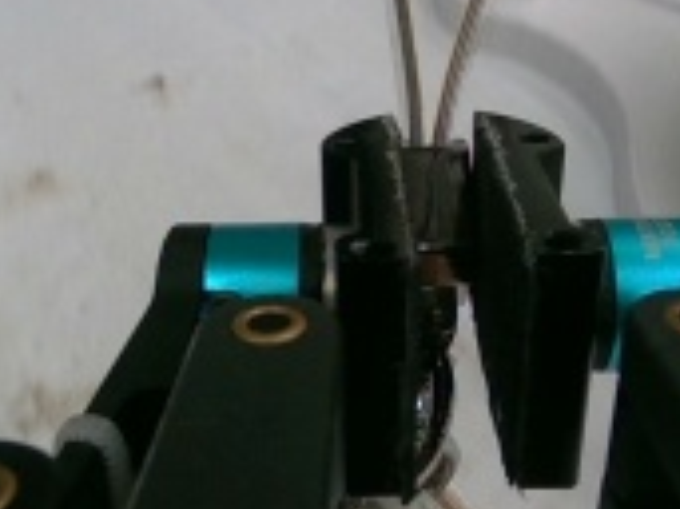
The spot at 383,97 is how far from the camera? No need to be exact. Write numbers in words.
Answer: two hundred seventy-five millimetres
Estimate the true distance between the spot at 383,97 and the spot at 646,105. No need to be exact. Write numbers in words.
Answer: eighty millimetres
Give me the direct distance from the spot at 550,272 to the spot at 272,280. No need to be exact. Write numbers in words.
Answer: thirty millimetres
At what distance from the camera does the spot at 220,379 appear? No need to be exact. Write numbers in words.
Answer: seventy millimetres
For the spot at 25,351 and the spot at 491,25, which is farther from the camera?
Answer: the spot at 491,25
